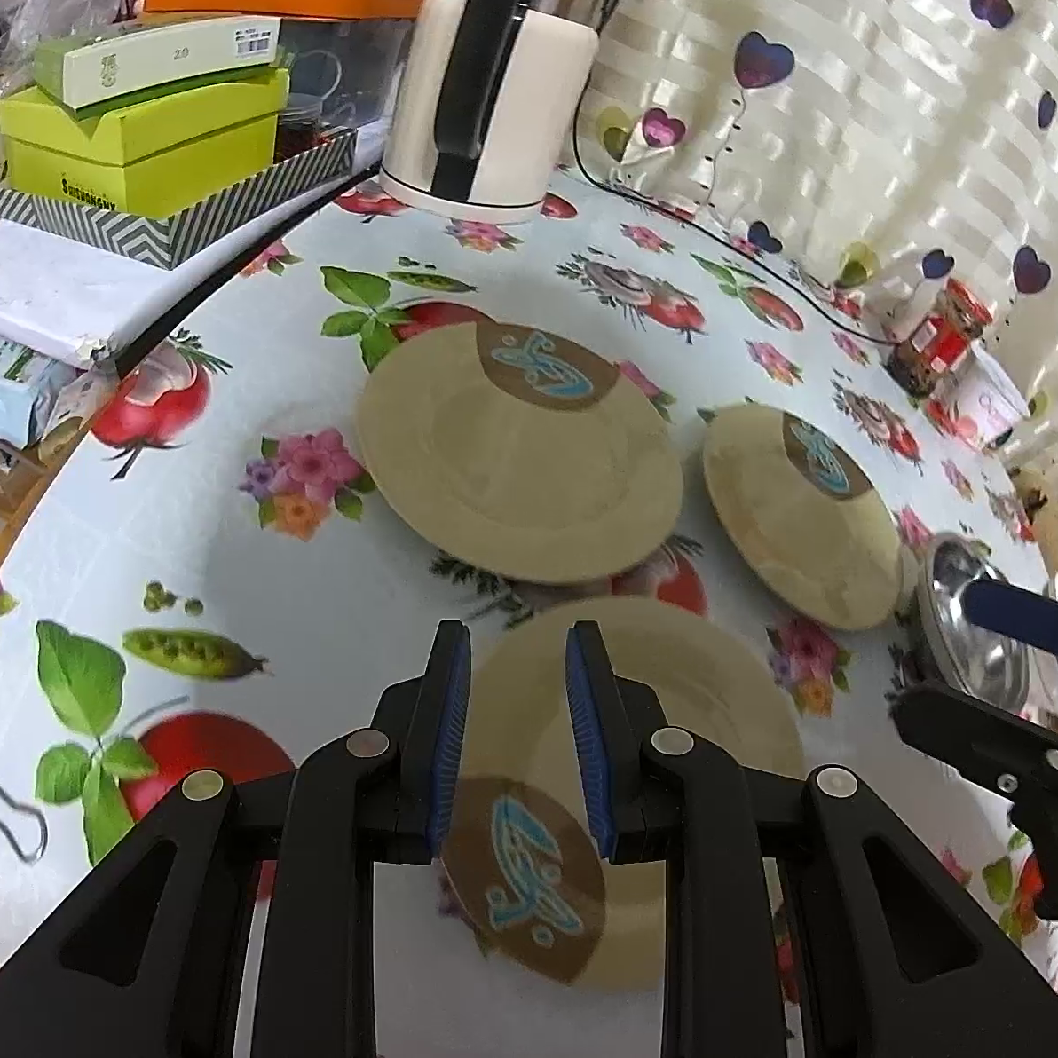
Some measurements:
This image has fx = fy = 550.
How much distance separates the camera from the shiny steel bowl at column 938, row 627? Approximately 21.7 centimeters.
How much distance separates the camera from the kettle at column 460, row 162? Approximately 34.1 centimeters.
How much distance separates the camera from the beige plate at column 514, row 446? Approximately 24.5 centimeters.
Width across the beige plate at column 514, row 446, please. Approximately 14.7 centimeters.
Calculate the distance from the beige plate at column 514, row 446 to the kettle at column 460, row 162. Approximately 24.3 centimeters.
